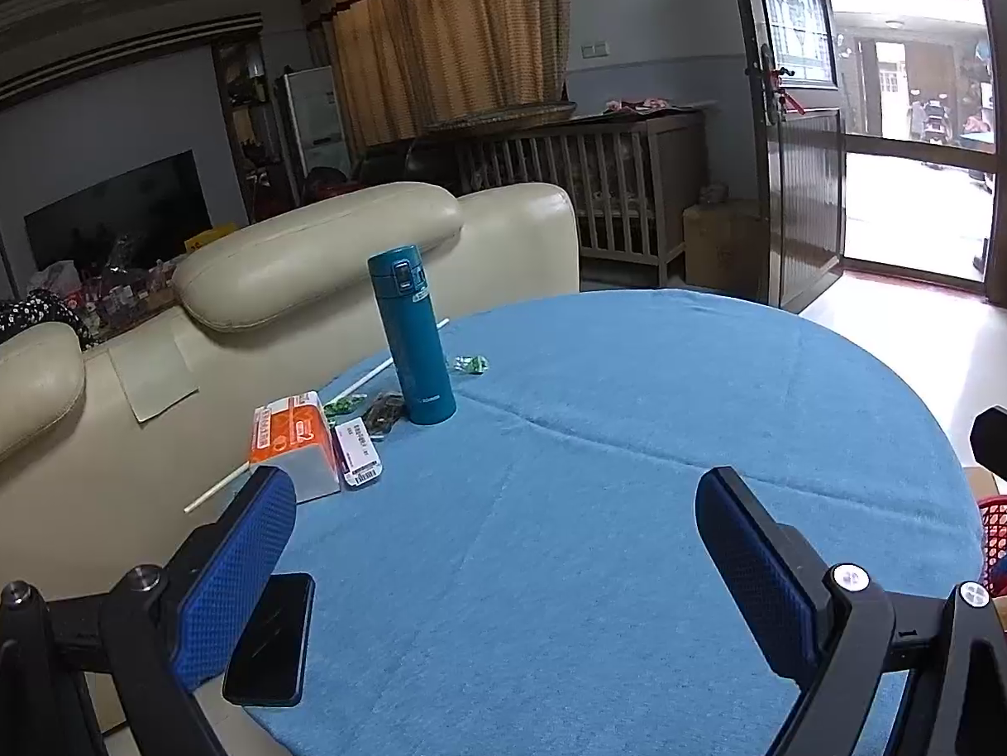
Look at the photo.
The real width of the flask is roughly 62 mm.
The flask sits 592 mm from the camera.
